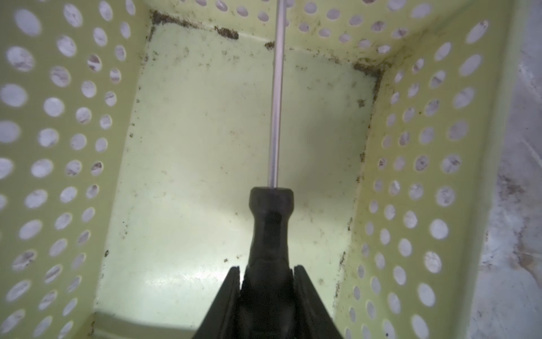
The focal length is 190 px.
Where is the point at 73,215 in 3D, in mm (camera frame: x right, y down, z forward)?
(-119, 28, 117)

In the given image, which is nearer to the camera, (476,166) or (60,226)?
(476,166)

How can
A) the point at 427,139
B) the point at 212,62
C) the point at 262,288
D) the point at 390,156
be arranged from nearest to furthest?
the point at 262,288 → the point at 427,139 → the point at 390,156 → the point at 212,62

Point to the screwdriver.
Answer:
[271,223]

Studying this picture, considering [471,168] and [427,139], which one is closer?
[471,168]

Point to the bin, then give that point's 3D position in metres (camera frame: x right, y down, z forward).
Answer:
(58, 147), at (-0.112, -0.010, 0.102)

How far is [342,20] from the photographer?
12.1 centimetres

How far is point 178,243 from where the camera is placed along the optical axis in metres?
0.150

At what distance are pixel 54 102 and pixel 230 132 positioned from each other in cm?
9.6

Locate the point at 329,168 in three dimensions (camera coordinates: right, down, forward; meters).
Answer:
(0.051, 0.001, 0.155)

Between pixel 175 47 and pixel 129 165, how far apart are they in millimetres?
93

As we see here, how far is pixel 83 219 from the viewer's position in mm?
124

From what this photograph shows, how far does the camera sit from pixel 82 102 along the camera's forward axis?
11.0 centimetres

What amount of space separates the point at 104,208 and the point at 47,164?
0.166 feet

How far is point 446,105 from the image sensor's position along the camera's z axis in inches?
3.74

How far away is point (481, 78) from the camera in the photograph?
0.268ft

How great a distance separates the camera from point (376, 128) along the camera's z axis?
0.487ft

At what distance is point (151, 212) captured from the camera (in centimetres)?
14.9

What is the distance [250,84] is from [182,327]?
0.618 ft
